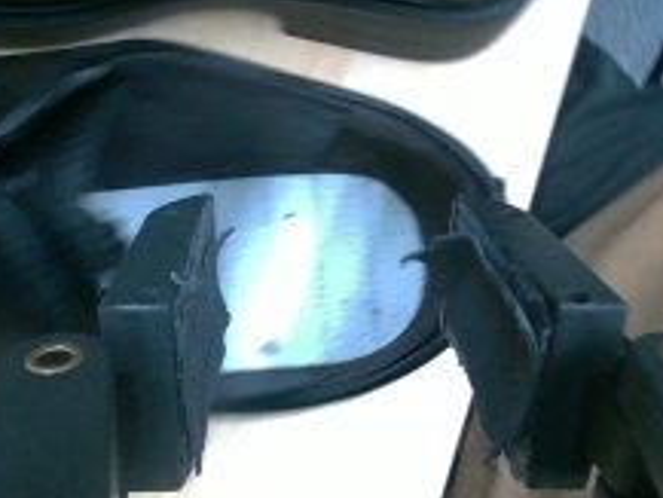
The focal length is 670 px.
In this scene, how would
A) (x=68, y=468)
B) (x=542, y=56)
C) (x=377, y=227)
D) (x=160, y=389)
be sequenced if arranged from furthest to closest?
(x=542, y=56)
(x=377, y=227)
(x=160, y=389)
(x=68, y=468)

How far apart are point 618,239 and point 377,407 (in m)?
0.136

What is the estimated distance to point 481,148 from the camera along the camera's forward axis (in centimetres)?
25.2

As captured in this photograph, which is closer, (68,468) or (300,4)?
(68,468)

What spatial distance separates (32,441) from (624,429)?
0.065m

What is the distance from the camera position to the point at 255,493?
0.218 meters

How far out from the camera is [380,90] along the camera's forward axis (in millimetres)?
247

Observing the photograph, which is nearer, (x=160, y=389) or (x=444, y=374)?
(x=160, y=389)

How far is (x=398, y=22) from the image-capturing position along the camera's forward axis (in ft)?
0.739

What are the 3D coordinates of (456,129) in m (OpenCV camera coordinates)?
(0.046, -0.044, 0.251)

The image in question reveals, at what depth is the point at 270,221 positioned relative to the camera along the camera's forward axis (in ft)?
0.655

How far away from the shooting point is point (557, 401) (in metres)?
0.085

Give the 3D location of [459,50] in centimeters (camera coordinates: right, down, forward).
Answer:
(4.6, -7.1, 24.3)

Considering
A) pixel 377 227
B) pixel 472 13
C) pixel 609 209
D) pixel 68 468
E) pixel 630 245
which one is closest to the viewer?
pixel 68 468

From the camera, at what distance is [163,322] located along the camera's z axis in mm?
78

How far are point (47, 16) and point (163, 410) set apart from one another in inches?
6.74

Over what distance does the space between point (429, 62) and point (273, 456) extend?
152 millimetres

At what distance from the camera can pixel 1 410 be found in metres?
0.065

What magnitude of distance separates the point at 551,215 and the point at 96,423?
11.59 inches

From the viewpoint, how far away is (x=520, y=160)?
10.05 inches

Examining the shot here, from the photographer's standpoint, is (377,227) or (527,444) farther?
(377,227)

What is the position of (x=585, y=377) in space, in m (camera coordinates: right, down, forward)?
(0.031, 0.016, 0.083)

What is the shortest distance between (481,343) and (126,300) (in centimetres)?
5.2
